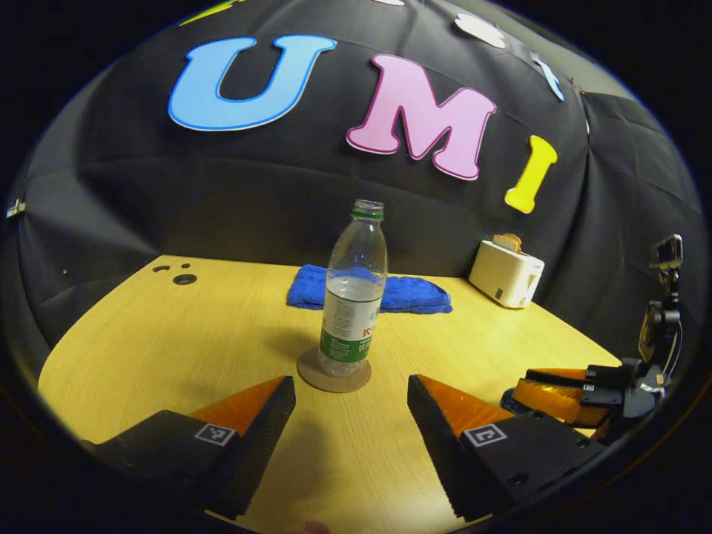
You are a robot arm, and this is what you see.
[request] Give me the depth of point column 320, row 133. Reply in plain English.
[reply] Close to 47.2cm.
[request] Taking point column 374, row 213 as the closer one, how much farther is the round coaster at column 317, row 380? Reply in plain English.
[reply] Depth difference is 4.9cm.
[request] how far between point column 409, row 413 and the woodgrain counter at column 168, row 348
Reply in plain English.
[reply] The distance is about 29.7cm.
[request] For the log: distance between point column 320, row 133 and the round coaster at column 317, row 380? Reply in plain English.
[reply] About 55.3cm, straight-line.
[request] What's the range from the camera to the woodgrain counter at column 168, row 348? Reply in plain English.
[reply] It's 21.0cm away.
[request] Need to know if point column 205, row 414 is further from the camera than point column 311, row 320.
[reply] no
